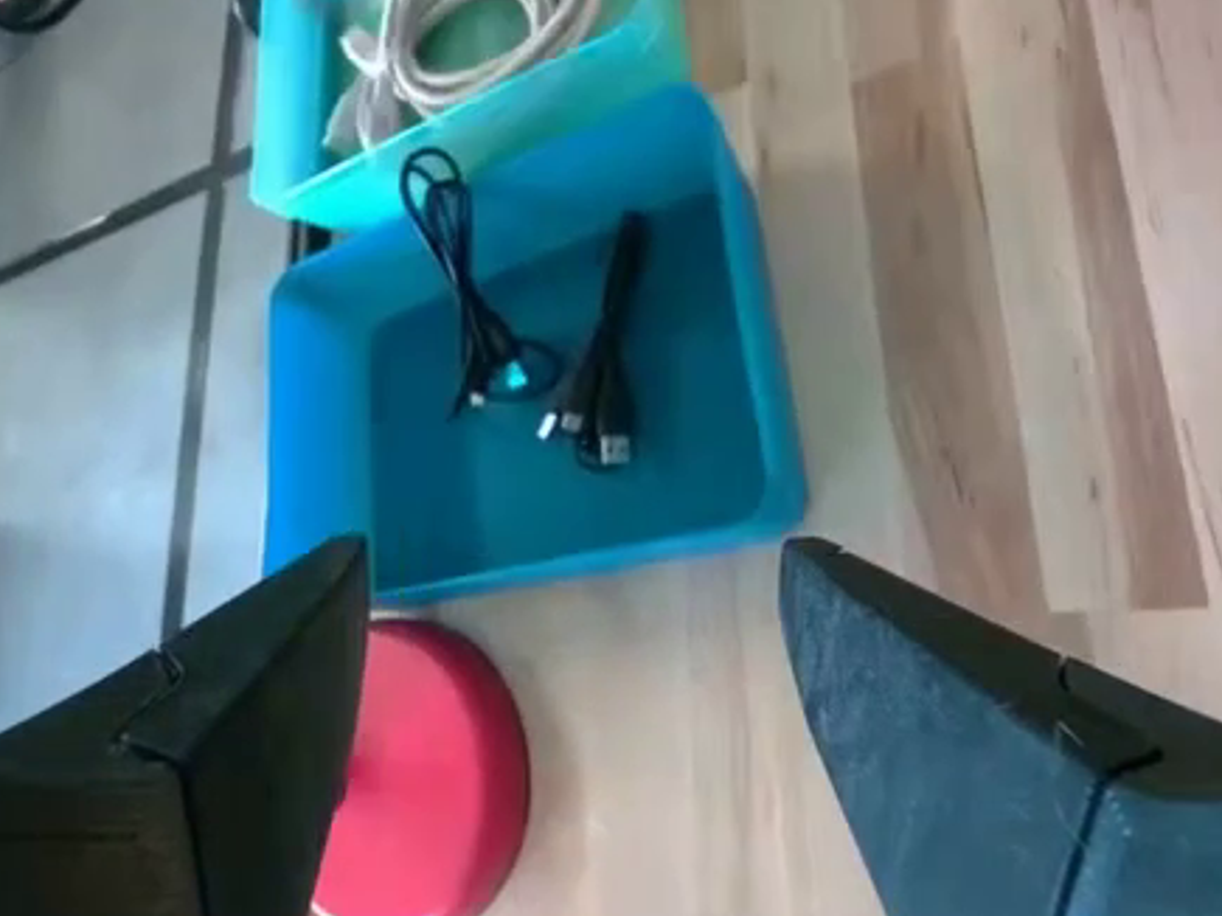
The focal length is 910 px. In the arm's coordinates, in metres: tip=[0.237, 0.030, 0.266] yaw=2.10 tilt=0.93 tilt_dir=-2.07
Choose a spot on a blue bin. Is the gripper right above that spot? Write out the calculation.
Blue bin: at (478, 504)
Where the gripper would land: (973, 746)
Gap right in the picture ≈ -0.204 m
Gap up in the picture ≈ 0.126 m
Picture right, in the arm's axes = (cos(yaw), sin(yaw)) = (cos(2.10), sin(2.10)) = (-0.505, 0.863)
Picture up, in the arm's axes = (-sin(yaw), cos(yaw)) = (-0.863, -0.505)
Move = gap right * picture right + gap up * picture up = -0.204 * (-0.505, 0.863) + 0.126 * (-0.863, -0.505) = (-0.006, -0.240) m
Target = tip + move = (0.237, 0.030) + (-0.006, -0.240) = (0.231, -0.210) m
Distance to move = sqrt((-0.006)^2 + (-0.240)^2) = 0.240 m
Lined up (within 0.02 m)? 0.240 >= 0.02, so no
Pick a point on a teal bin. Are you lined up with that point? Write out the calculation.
Teal bin: at (316, 186)
Where the gripper would land: (973, 746)
Gap right in the picture ≈ -0.260 m
Gap up in the picture ≈ 0.300 m
Picture right, in the arm's axes = (cos(yaw), sin(yaw)) = (cos(2.10), sin(2.10)) = (-0.505, 0.863)
Picture up, in the arm's axes = (-sin(yaw), cos(yaw)) = (-0.863, -0.505)
Move = gap right * picture right + gap up * picture up = -0.260 * (-0.505, 0.863) + 0.300 * (-0.863, -0.505) = (-0.128, -0.376) m
Target = tip + move = (0.237, 0.030) + (-0.128, -0.376) = (0.109, -0.346) m
Distance to move = sqrt((-0.128)^2 + (-0.376)^2) = 0.397 m
Lined up (within 0.02 m)? 0.397 >= 0.02, so no
